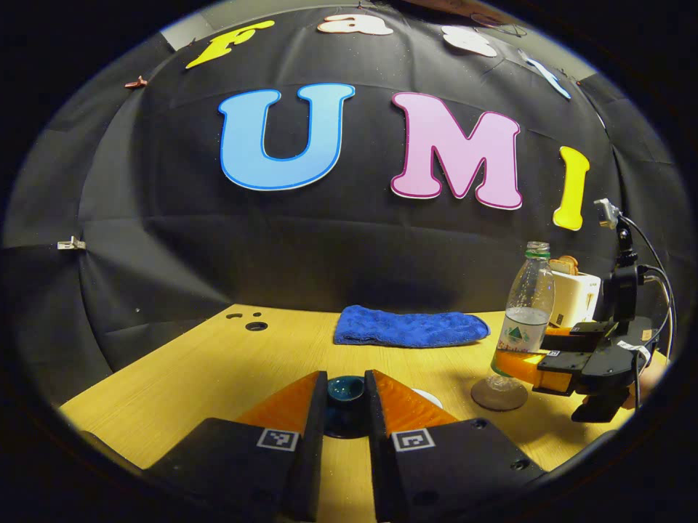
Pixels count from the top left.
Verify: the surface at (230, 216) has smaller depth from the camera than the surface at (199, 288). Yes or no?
yes

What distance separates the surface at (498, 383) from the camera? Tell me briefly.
Somewhere near 22 cm.

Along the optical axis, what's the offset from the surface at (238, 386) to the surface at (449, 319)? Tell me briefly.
Something like 26 cm.

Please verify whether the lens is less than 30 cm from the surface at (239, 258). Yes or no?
no

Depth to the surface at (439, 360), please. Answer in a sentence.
The depth is 38 cm.

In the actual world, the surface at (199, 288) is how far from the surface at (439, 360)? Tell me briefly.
Somewhere around 66 cm.

